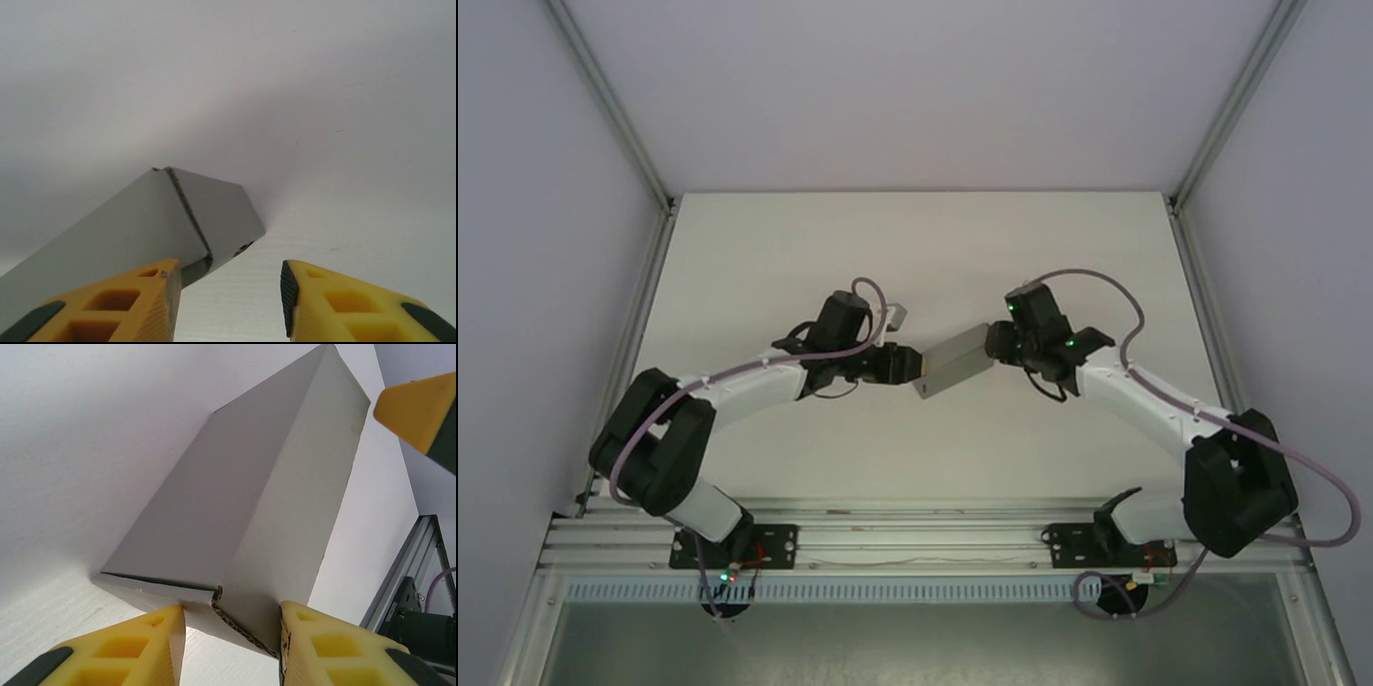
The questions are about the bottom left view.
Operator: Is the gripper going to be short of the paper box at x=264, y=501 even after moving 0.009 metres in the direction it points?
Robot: Yes.
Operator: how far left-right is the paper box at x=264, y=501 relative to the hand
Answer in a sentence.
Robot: The TCP must translate sideways to align with the paper box at x=264, y=501, by 0.4 inches to the right.
